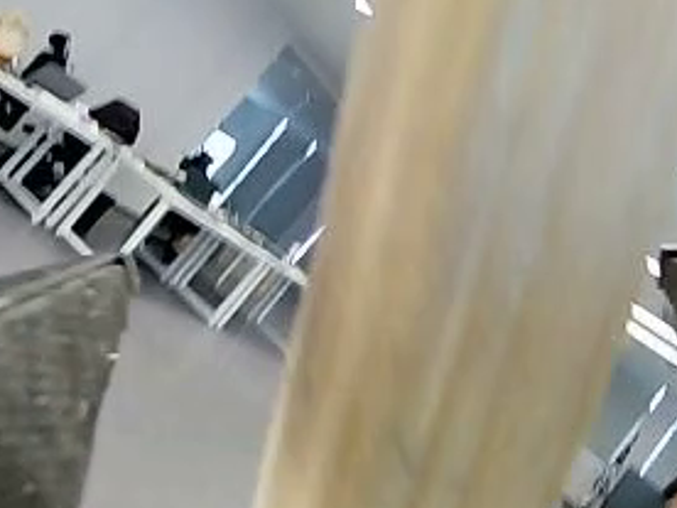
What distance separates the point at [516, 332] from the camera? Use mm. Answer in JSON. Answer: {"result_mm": 78}
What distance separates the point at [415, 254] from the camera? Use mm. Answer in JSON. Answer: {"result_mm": 80}
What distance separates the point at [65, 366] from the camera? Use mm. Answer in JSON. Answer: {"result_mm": 84}
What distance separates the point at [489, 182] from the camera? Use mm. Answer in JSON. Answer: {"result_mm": 74}
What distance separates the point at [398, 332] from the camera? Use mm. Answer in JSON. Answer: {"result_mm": 83}
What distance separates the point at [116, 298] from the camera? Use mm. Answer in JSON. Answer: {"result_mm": 94}
